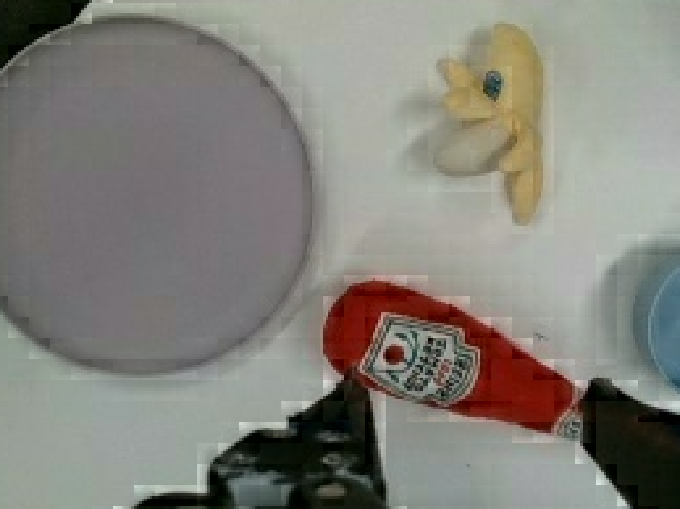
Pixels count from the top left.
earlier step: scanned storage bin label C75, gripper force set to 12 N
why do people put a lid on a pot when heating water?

it keeps the heat in so the water boils faster.

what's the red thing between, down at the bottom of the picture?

the two black gripper fingers

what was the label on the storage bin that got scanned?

C75

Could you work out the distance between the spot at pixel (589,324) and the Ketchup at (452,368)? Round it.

12 cm.

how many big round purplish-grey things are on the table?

there is one.

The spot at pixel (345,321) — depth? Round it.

53 cm.

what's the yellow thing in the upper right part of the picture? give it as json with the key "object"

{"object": "plush toy"}

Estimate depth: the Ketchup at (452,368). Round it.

52 cm.

